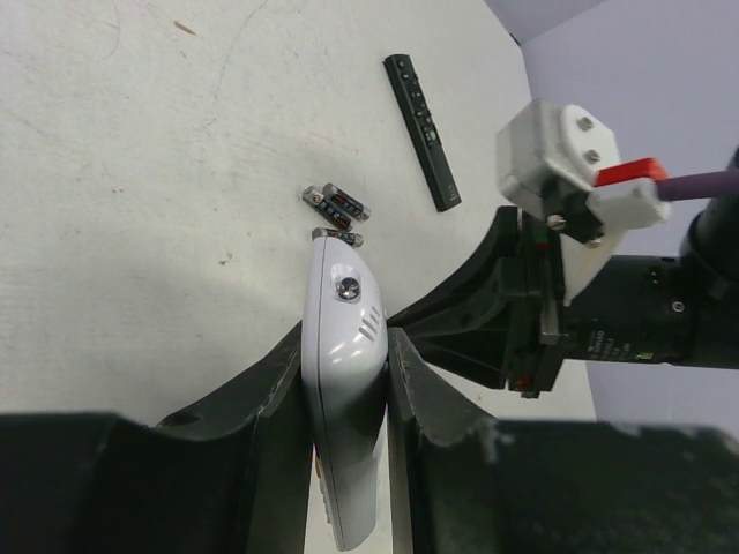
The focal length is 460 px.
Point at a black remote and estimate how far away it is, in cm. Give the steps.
Position in the image: (404, 80)
Edges: (394, 54), (450, 207)
Span in the image = sqrt((450 - 394)^2 + (207 - 54)^2) = 163 px
True span ≈ 14.9 cm
Depth = focal length * true span / span in the image = 460 * 14.9 / 163 = 42.0 cm
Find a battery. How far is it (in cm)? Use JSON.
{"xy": [348, 202], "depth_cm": 31.7}
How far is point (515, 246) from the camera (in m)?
0.22
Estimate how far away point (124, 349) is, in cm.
18.9
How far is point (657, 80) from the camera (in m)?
0.75
